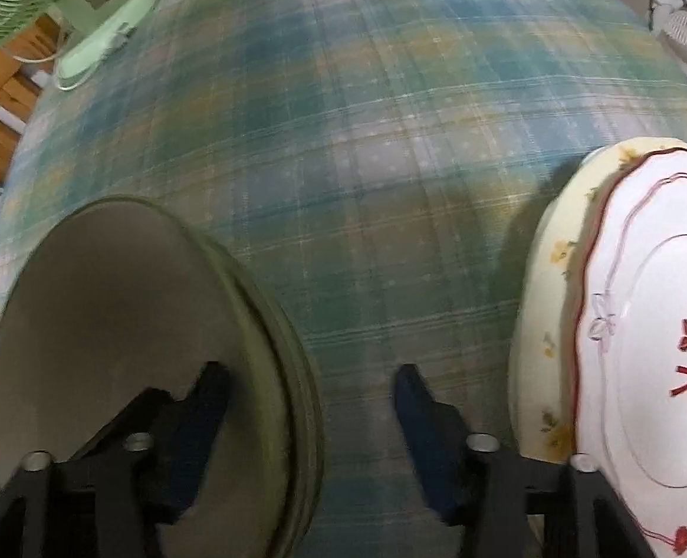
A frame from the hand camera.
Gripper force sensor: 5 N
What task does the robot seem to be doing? Stacking or sorting plates
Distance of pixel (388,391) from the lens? Around 0.151 meters.
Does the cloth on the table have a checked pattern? Yes, the cloth has a checked pattern.
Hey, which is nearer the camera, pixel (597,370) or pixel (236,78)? That would be pixel (597,370).
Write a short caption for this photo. Gripper above a table with stacked dishes
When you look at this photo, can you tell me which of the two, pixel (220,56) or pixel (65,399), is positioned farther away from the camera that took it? That would be pixel (220,56).
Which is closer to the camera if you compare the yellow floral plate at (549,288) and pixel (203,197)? the yellow floral plate at (549,288)
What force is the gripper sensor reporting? The gripper sensor is reporting a force of 5 N.
